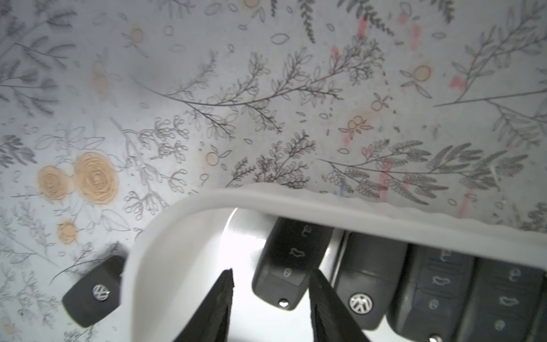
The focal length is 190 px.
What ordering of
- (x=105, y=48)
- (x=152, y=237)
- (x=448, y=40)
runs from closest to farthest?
(x=152, y=237) → (x=448, y=40) → (x=105, y=48)

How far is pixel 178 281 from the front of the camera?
105mm

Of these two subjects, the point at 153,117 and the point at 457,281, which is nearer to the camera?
the point at 457,281

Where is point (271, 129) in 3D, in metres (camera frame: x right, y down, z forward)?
(0.001, -0.025, 0.124)

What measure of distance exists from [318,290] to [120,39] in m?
0.184

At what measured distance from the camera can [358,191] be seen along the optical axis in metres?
0.123

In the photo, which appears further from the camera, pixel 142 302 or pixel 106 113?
pixel 106 113

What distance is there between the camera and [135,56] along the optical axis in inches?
5.10

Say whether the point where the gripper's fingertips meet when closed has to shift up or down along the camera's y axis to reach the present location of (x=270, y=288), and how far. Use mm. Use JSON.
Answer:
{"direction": "down", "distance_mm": 18}

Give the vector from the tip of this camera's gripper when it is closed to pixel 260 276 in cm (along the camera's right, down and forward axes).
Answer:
(-0.7, 1.0, 2.4)

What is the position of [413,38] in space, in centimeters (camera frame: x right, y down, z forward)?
(8.0, -6.9, 10.6)

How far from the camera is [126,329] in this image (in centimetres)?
7.9

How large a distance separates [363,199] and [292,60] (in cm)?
9.2

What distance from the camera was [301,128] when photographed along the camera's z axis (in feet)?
0.399

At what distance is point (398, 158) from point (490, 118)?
50mm

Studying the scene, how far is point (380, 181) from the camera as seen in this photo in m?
0.120

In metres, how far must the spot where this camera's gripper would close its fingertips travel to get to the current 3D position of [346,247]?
0.048

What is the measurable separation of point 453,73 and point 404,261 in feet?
0.334

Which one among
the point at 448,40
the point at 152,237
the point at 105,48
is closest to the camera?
the point at 152,237

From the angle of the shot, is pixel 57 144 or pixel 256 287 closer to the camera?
pixel 256 287

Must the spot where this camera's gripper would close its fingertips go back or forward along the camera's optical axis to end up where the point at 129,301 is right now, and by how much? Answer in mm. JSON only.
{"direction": "back", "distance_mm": 19}

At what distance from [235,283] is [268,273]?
0.119 ft

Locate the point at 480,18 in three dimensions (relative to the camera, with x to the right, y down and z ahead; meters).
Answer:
(0.111, -0.075, 0.101)

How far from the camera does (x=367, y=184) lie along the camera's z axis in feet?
0.398

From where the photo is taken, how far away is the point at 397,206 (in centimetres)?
12.1

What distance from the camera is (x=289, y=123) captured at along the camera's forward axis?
12.2 centimetres

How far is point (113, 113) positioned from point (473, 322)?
25.6cm
